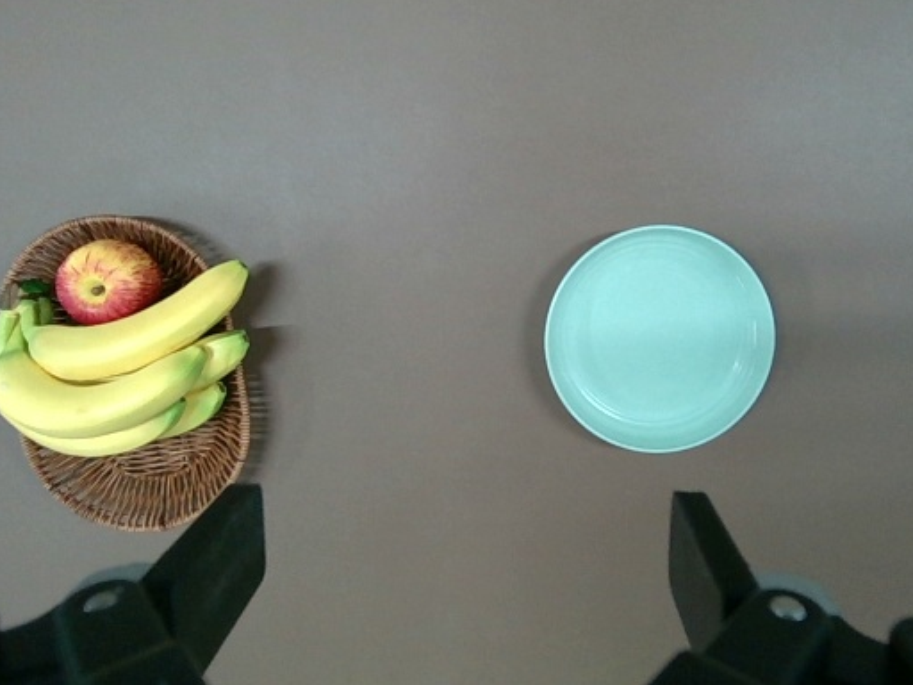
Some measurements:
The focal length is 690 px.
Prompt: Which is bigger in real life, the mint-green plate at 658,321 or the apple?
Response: mint-green plate

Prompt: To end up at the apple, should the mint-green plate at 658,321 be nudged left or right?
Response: left

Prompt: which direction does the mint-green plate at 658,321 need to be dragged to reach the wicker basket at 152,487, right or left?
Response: left

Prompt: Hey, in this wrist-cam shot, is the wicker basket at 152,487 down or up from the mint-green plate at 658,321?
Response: down

